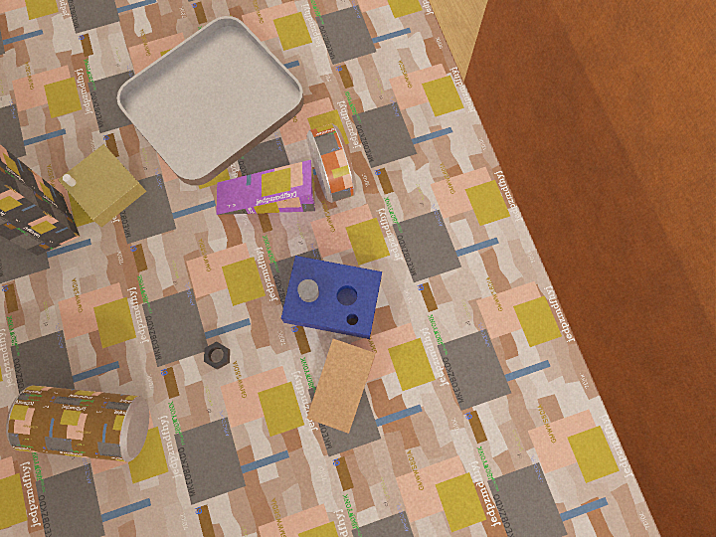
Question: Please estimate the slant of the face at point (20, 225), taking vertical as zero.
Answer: 0°.

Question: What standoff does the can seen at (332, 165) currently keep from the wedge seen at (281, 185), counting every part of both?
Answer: 0.004 m.

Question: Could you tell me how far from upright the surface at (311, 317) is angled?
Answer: 89°.

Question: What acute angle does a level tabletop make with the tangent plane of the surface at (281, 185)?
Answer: 25°.

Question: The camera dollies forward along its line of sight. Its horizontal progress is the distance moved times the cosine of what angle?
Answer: 75°.

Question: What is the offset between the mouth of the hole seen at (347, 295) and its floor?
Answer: 0.015 m.

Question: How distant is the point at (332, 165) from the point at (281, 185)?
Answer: 0.073 m.

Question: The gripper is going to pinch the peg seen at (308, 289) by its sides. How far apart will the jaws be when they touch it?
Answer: 0.022 m.

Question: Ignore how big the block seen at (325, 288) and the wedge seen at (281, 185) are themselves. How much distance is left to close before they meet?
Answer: 0.062 m.

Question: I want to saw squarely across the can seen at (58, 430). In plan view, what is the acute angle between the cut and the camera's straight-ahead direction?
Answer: 6°.

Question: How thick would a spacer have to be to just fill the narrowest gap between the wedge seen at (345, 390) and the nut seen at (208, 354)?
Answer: 0.102 m.

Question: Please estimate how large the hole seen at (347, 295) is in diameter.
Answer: 0.023 m.

